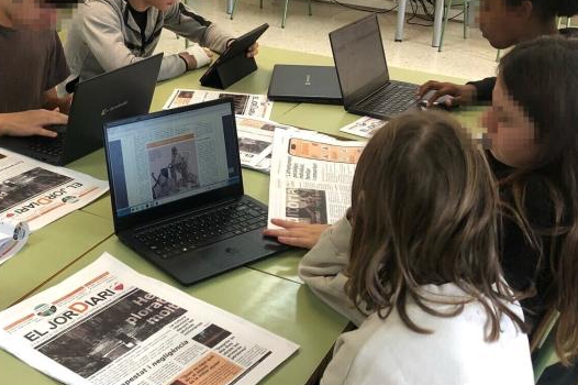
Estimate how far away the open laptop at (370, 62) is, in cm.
238.3
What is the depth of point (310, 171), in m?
1.854
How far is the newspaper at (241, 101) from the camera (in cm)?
235.4
